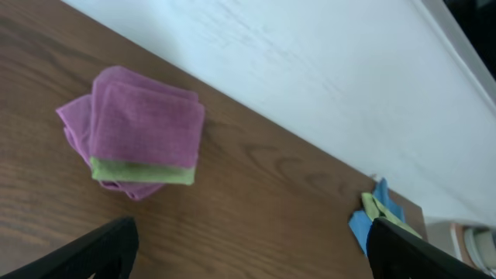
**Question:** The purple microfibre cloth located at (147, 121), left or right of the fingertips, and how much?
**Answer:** Approximately 139 mm left.

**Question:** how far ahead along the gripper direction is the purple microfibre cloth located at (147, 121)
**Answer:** About 247 mm, forward only.

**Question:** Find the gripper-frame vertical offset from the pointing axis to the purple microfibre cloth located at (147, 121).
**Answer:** It's 56 mm down in the gripper's frame.

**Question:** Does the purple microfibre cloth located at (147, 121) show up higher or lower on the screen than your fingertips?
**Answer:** The purple microfibre cloth located at (147, 121) is higher in the photo.

